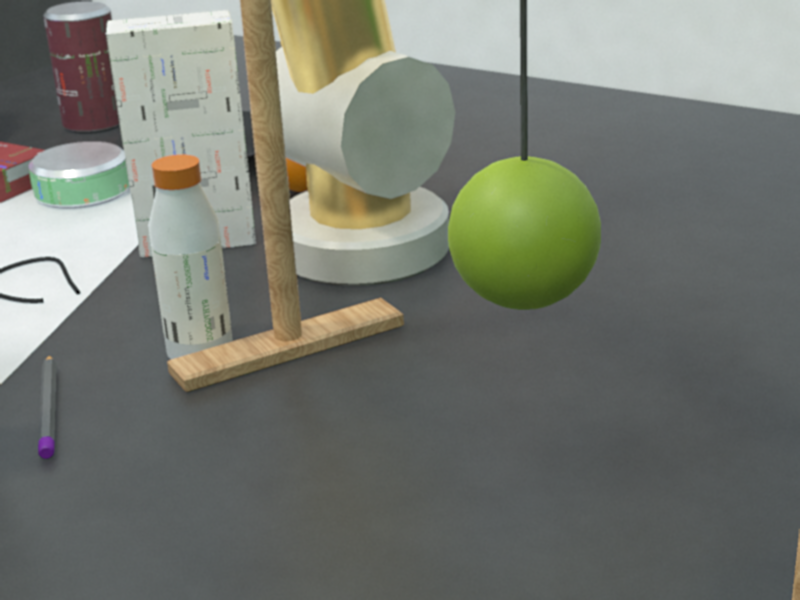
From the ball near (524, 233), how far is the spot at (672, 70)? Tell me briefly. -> 392.5 cm or so.
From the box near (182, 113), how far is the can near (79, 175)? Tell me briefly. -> 17.5 cm or so.
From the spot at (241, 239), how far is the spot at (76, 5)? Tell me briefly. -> 41.9 cm or so.
